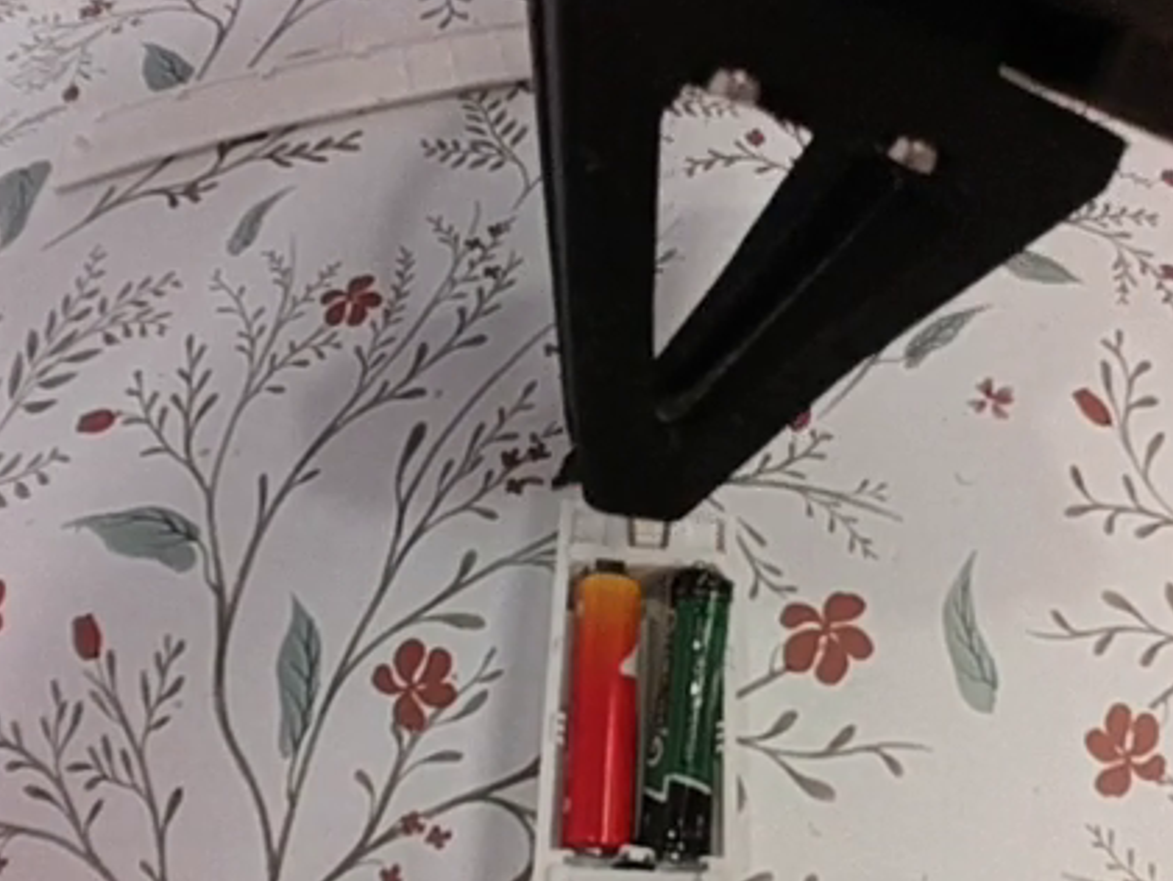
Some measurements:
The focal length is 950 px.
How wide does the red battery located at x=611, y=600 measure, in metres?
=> Approximately 0.01 metres.
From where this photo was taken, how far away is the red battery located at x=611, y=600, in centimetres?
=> Approximately 15 centimetres.
